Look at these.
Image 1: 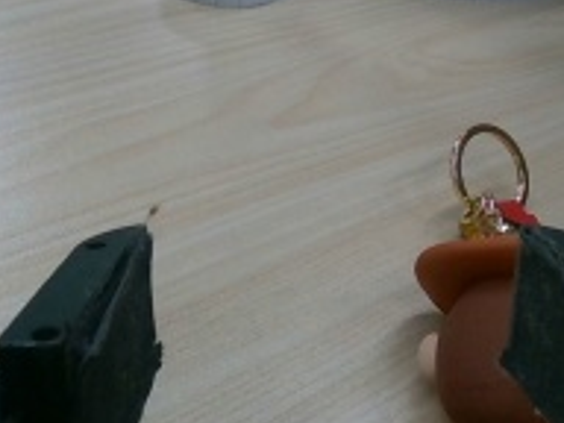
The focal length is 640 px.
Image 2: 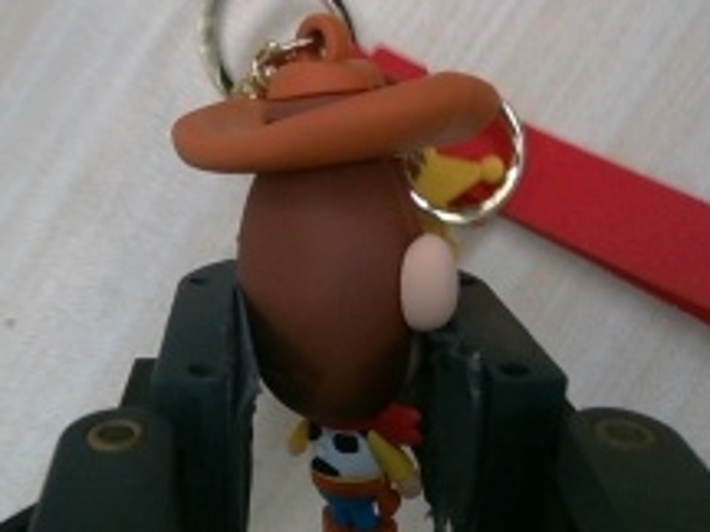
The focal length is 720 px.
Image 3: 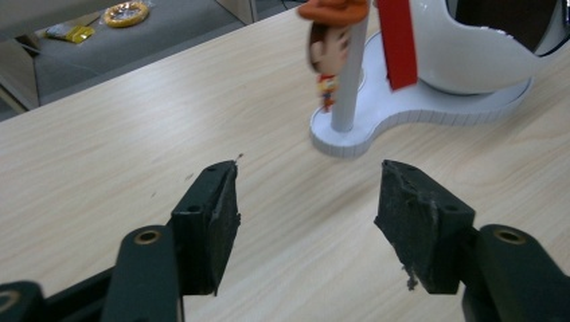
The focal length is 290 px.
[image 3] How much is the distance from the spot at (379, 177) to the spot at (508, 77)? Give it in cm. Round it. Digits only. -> 12
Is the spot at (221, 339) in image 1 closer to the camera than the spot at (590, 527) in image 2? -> no
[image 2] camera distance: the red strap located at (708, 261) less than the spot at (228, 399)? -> no
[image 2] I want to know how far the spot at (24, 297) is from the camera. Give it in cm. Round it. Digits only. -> 13
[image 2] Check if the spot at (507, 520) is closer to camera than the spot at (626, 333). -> yes
